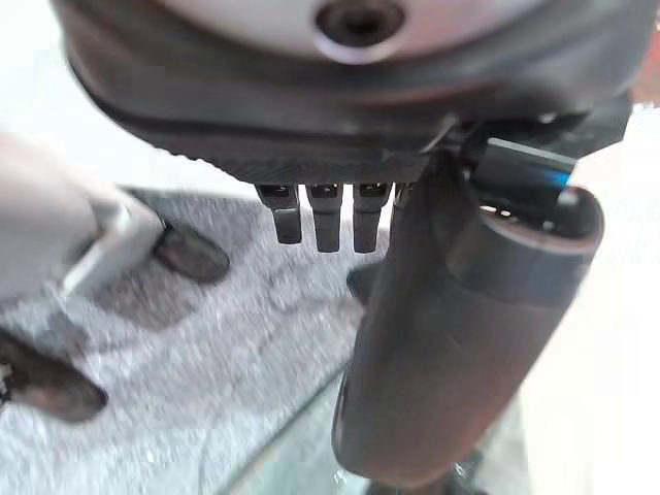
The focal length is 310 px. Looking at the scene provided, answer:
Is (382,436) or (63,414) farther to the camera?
(63,414)

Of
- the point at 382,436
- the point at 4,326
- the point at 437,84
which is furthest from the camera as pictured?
the point at 4,326

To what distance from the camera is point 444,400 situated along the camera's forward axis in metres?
0.077

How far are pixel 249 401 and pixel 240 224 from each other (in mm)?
298

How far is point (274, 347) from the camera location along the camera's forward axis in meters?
0.539

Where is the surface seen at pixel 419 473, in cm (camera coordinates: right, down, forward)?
(2.2, 6.3, 9.5)

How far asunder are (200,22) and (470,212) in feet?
0.165

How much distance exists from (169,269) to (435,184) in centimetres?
50.8

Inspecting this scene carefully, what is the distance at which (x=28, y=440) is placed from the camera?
0.445 meters

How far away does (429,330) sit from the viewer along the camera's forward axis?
2.76 inches

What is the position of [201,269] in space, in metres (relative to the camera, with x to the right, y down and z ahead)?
(-0.218, 0.012, 0.470)

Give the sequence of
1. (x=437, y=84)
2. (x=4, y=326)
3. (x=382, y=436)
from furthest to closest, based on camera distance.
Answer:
(x=4, y=326), (x=382, y=436), (x=437, y=84)

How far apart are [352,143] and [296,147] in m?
0.012

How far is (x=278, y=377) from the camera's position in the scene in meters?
0.547

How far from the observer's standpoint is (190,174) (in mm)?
483

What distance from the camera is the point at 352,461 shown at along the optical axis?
10.1 centimetres

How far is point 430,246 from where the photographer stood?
65 mm

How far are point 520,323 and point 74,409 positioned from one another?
2.001ft

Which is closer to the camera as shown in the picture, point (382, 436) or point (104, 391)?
point (382, 436)

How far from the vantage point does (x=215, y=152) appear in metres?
0.065

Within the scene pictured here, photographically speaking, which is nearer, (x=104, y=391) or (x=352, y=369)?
(x=352, y=369)

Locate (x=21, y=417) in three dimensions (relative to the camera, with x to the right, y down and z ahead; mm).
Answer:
(-469, 222, 441)

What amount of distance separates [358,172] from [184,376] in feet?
1.752
